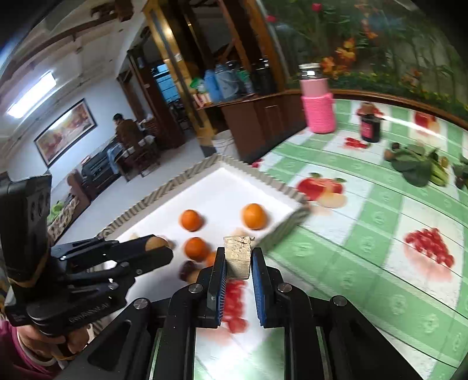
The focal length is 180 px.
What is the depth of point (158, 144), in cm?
354.6
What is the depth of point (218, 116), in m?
1.89
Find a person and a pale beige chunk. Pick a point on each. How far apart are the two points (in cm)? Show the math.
Person: at (127, 131), depth: about 246.1 cm
Pale beige chunk: at (238, 256), depth: about 11.1 cm
Difference across the image: about 226.7 cm
Depth difference = 246.1 - 11.1 = 235.0 cm
Distance = sqrt(difference across the image^2 + depth difference^2) = sqrt(226.7^2 + 235.0^2) = 326.5 cm
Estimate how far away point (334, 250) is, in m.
0.18
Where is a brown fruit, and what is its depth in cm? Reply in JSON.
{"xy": [156, 243], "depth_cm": 16.3}
